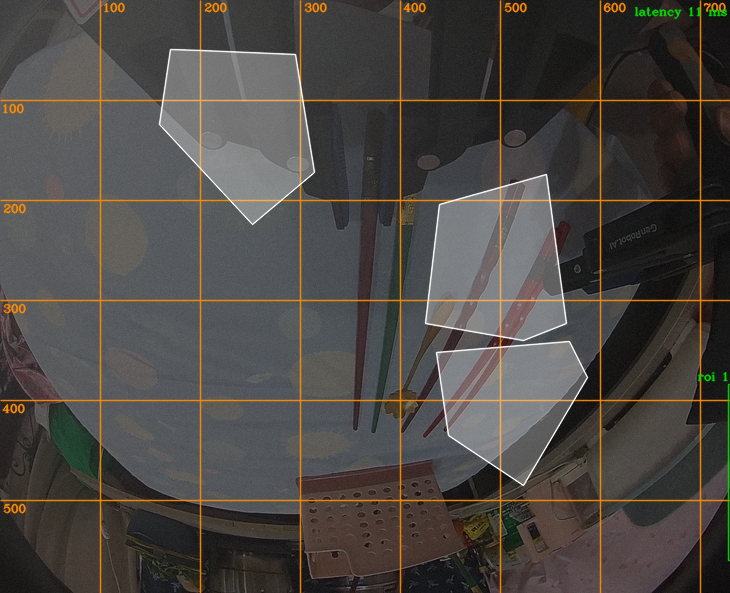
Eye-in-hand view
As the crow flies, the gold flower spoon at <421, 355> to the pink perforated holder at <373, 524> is 24 centimetres.
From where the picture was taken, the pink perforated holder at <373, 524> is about 25 centimetres away.
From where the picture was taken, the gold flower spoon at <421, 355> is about 19 centimetres away.
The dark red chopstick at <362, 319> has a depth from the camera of 16 centimetres.
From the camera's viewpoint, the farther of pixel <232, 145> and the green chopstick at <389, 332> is the green chopstick at <389, 332>.
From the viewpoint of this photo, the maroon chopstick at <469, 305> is 17 centimetres away.
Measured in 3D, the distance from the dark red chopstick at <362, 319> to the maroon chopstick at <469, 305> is 7 centimetres.
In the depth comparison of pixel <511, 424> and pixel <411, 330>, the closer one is pixel <411, 330>.
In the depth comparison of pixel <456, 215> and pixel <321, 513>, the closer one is pixel <456, 215>.
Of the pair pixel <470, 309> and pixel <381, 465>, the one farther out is pixel <381, 465>.
